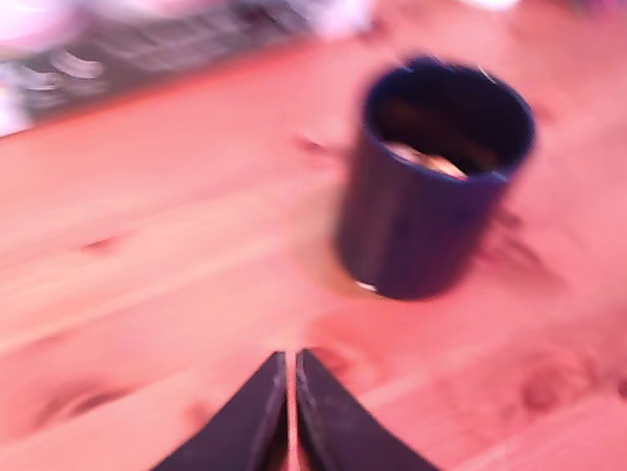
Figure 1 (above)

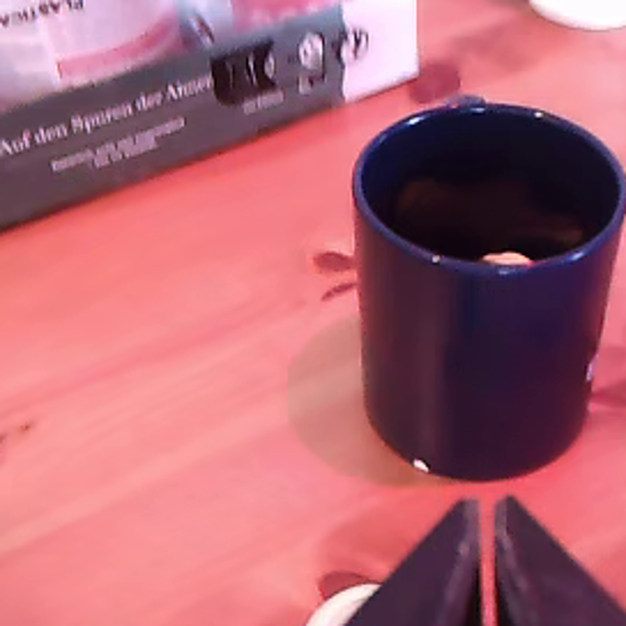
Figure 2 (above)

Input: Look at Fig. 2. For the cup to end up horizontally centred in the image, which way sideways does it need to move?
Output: left
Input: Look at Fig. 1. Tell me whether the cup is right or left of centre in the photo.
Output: right
